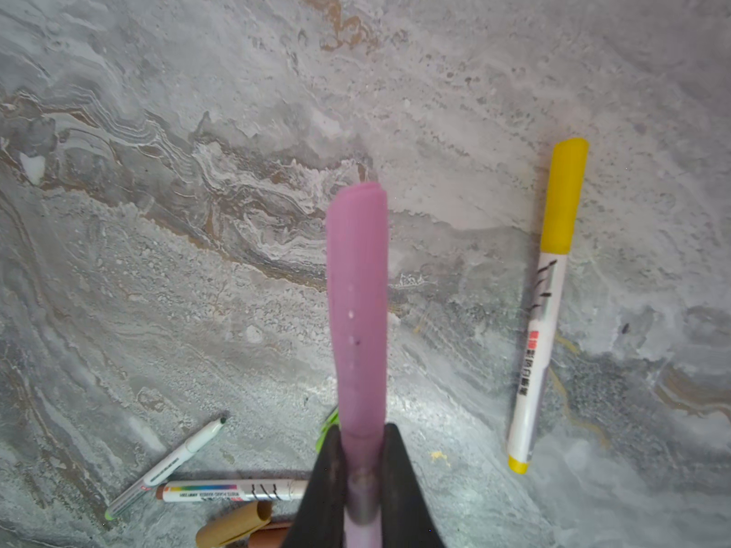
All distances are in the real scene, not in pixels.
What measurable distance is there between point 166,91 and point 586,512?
29.9cm

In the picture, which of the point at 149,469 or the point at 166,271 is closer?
the point at 166,271

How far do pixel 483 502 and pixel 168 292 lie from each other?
0.692 feet

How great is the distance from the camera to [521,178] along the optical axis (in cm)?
13.5

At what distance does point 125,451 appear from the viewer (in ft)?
0.72

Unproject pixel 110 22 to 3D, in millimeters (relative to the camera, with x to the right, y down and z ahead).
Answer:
(-140, -130, 165)

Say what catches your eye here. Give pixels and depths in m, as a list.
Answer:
- pink pen (356, 304): 0.068 m
- yellow cap (565, 197): 0.122 m

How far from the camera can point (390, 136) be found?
144 millimetres

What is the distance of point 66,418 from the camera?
22.6 centimetres

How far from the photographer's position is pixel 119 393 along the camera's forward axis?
0.21 metres

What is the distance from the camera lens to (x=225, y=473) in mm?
202

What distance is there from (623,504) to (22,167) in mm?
387

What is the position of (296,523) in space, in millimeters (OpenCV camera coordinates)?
(-14, 47, 62)

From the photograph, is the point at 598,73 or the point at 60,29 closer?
the point at 598,73

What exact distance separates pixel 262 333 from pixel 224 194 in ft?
0.25

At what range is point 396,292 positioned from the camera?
0.513 ft

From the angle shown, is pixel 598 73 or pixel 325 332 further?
pixel 325 332

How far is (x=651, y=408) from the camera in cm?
14.0
